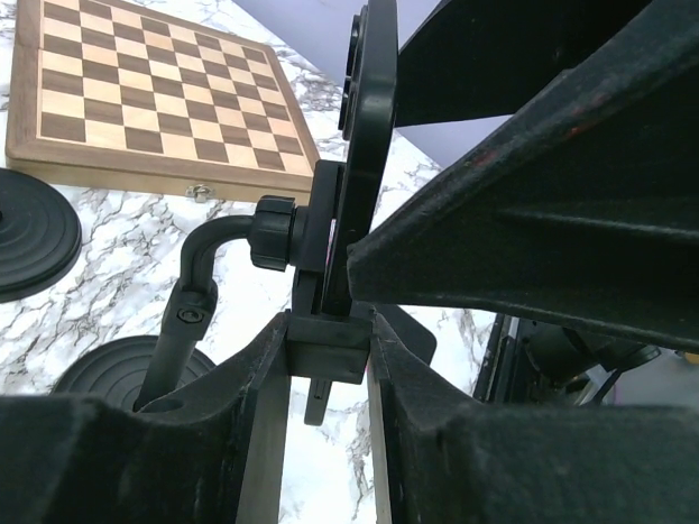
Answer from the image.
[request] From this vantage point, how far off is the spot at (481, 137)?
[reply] 27.2 in
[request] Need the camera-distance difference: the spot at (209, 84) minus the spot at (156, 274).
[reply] 5.8 in
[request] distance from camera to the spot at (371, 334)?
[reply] 4.9 in
